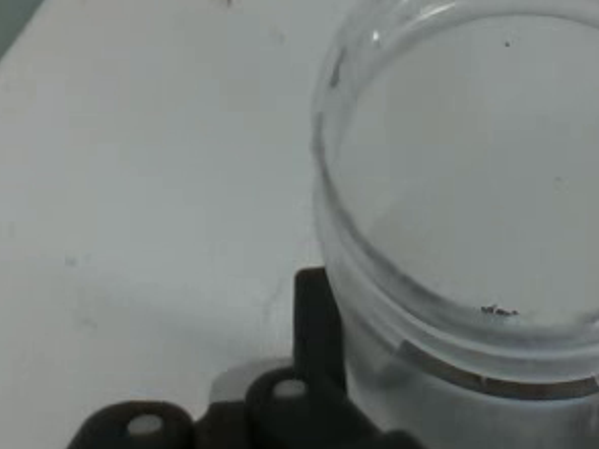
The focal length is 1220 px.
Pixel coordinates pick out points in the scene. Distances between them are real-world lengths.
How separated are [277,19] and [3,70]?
0.102 meters

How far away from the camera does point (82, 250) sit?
16.19 inches

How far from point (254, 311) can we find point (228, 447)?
0.251 m

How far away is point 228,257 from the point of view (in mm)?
406

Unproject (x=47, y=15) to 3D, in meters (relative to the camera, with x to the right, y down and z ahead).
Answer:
(-0.095, -0.079, 0.462)

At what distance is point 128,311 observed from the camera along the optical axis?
1.308 feet

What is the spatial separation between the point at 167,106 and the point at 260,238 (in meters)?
0.065

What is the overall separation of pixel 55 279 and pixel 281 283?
2.93 inches

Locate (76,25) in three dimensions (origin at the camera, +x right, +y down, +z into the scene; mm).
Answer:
(-83, -75, 459)

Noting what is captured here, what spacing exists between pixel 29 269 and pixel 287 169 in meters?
0.092

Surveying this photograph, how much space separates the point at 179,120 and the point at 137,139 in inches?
0.64

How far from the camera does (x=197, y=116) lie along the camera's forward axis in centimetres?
43.4

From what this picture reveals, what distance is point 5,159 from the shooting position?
432 millimetres

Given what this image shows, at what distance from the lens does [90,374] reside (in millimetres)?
389

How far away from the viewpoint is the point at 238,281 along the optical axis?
0.401 m

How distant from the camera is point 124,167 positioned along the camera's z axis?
426mm

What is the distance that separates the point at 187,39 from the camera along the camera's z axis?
0.451 metres

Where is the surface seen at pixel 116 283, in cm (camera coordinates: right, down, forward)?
(-6.0, 1.9, 40.4)
